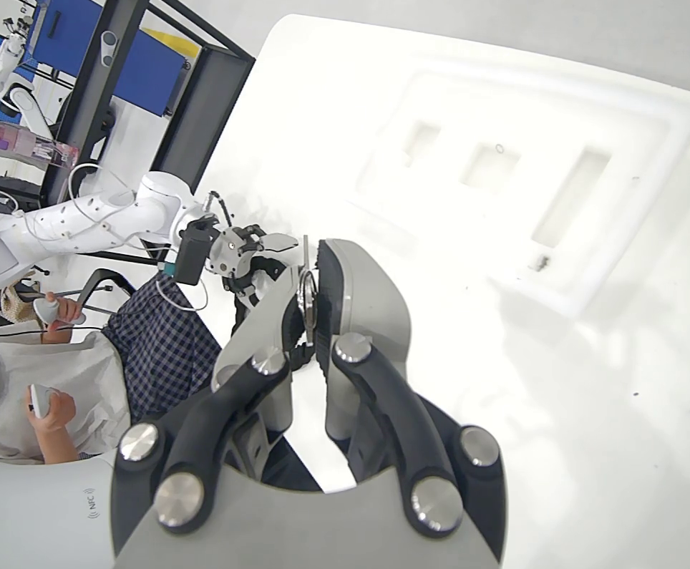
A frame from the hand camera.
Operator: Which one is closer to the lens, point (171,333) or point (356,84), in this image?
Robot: point (356,84)
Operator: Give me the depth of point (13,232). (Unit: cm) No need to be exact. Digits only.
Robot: 46
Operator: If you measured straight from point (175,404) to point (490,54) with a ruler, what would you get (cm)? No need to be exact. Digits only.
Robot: 94
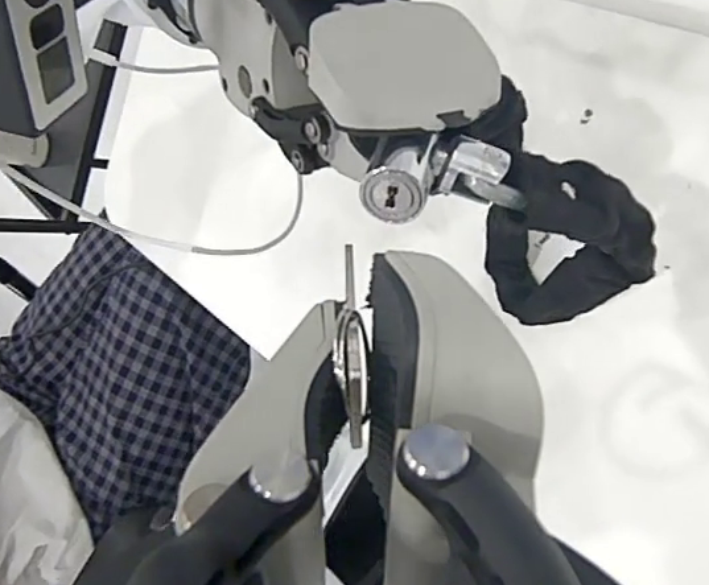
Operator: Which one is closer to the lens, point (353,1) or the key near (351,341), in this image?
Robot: key near (351,341)
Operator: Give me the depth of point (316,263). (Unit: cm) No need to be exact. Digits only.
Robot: 53
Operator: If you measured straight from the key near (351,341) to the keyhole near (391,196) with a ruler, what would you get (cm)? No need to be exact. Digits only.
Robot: 7
